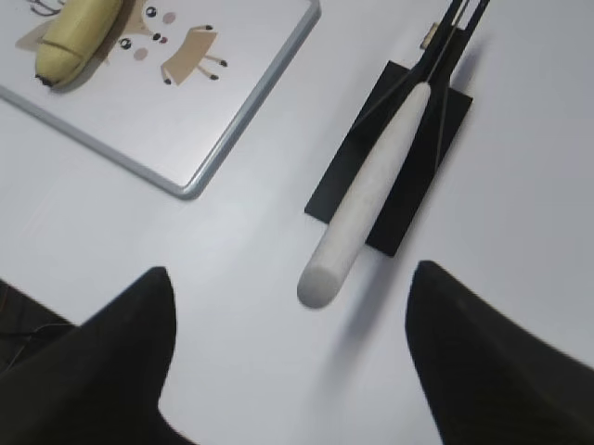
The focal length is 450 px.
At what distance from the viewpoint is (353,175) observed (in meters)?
0.37

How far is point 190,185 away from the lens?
1.171 ft

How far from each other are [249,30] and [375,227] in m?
0.20

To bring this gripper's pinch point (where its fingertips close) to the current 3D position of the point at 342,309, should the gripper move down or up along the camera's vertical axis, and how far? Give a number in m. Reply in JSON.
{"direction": "down", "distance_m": 0.053}

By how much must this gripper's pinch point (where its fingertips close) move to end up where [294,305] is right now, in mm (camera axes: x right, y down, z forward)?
(-2, 50, 222)

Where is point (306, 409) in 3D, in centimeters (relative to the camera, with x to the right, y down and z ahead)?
(0.6, 14.5, 32.4)

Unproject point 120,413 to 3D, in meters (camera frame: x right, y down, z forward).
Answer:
(-0.033, 0.039, 0.086)

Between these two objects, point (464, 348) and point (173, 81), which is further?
point (173, 81)

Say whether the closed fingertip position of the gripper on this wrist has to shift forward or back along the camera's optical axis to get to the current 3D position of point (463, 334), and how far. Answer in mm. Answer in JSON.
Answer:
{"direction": "back", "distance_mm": 32}

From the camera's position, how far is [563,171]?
37.2 cm

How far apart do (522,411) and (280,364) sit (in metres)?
0.28

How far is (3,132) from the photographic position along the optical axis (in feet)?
1.23

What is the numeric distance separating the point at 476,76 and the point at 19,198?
38.9cm

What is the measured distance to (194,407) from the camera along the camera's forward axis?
0.32 metres

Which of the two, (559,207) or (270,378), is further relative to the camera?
(559,207)

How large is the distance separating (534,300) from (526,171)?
0.10 metres

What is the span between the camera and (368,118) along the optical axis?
1.163ft

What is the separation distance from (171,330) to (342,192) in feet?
0.85

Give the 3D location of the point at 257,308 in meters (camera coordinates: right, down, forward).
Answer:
(-0.031, 0.077, 0.342)

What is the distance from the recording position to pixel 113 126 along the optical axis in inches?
14.76

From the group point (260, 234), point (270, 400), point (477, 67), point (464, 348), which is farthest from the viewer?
point (477, 67)

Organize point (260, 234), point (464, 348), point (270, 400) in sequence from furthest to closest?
point (260, 234) → point (270, 400) → point (464, 348)

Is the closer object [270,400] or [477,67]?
[270,400]

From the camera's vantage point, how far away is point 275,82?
1.280ft

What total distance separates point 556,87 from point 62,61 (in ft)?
1.34

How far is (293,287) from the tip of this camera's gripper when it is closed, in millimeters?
228

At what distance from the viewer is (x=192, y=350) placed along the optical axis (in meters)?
0.33
